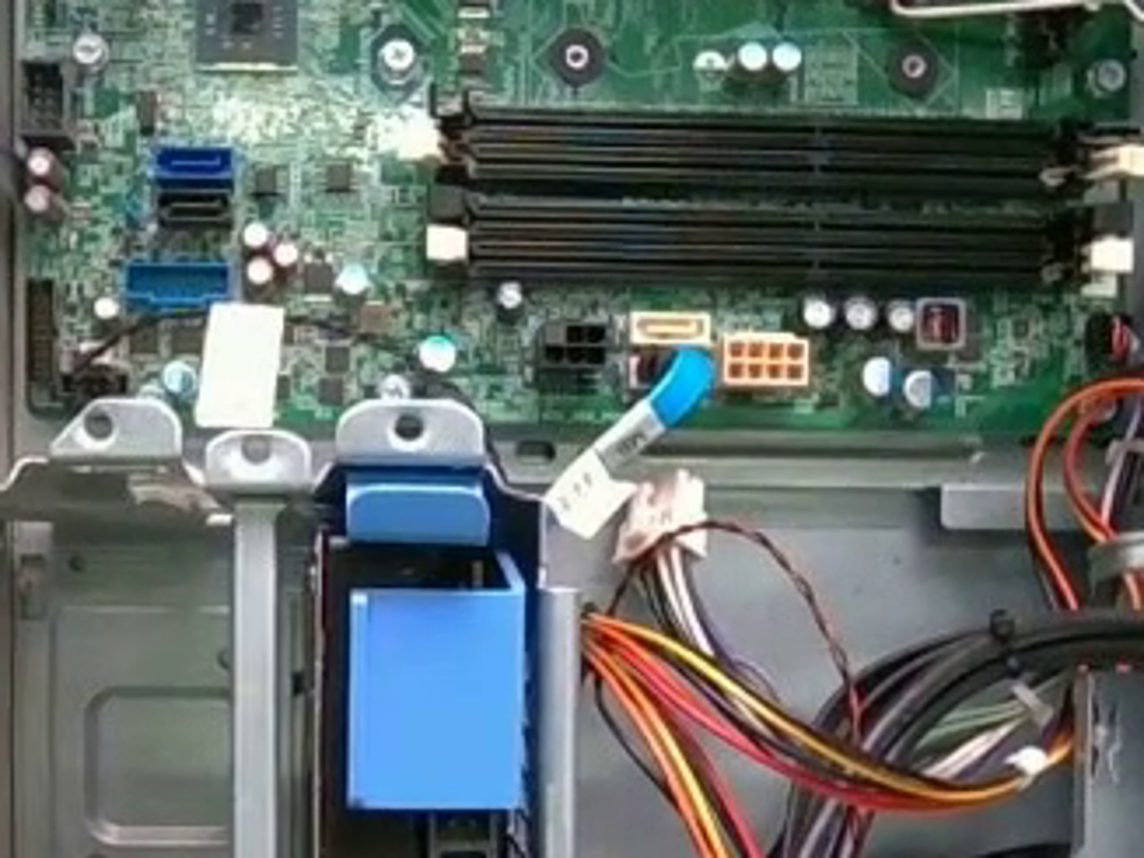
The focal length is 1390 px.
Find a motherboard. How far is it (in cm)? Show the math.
Position in the image: (505, 68)
Edge pixels: (23, 87), (1128, 98)
Size in pixels = √((1128 − 23)² + (98 − 87)²) = 1105 px
Real size ≈ 24.3 cm
Depth = focal length × real size ÷ size in pixels = 1390 × 24.3 ÷ 1105 = 30.6 cm
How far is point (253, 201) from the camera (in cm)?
29.9
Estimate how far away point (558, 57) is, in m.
0.301
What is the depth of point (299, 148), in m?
0.299
